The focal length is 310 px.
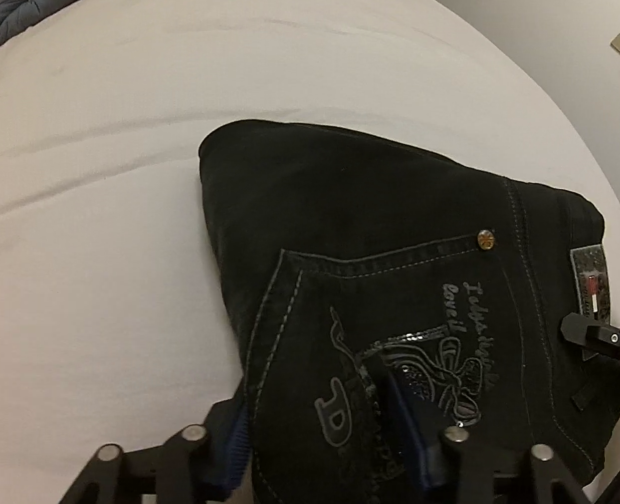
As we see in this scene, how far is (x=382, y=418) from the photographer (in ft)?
0.322

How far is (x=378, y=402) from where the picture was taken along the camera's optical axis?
0.334 ft

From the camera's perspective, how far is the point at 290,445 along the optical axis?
0.087 metres

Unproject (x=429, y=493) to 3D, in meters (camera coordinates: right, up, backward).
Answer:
(0.029, -0.057, -0.052)

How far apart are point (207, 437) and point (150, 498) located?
0.072 metres

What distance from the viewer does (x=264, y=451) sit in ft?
0.280

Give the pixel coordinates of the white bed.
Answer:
(74, 199)

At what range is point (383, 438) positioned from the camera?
0.094 metres

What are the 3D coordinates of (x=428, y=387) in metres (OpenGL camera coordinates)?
(0.050, -0.056, -0.113)

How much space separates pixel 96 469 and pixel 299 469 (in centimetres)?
6.6

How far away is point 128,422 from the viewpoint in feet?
0.339

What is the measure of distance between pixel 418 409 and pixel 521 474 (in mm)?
39

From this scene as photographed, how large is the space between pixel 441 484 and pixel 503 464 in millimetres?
17

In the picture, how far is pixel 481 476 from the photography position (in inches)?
1.81

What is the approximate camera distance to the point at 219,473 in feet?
0.193
